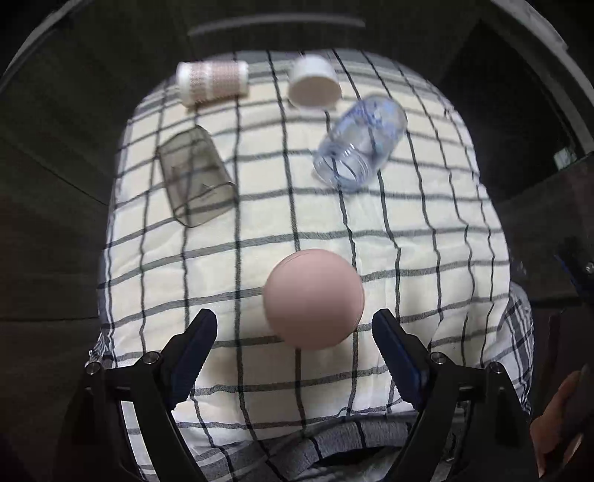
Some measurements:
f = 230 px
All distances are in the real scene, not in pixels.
Determine the distance from point (114, 355) to point (260, 363). ~19.7 cm
Judging from the image, how far is point (350, 271) from point (410, 208)? ~17.6 cm
Work out how far point (260, 363) is from the camera's viewpoint. ~21.1 cm
Note to self: check how much farther point (214, 206) is from the camera than point (182, 361). ~17.2 cm
Pick the farther one: point (114, 355) or point (350, 271). point (114, 355)
Work out how far point (279, 183) is from point (182, 361). ~21.7 cm
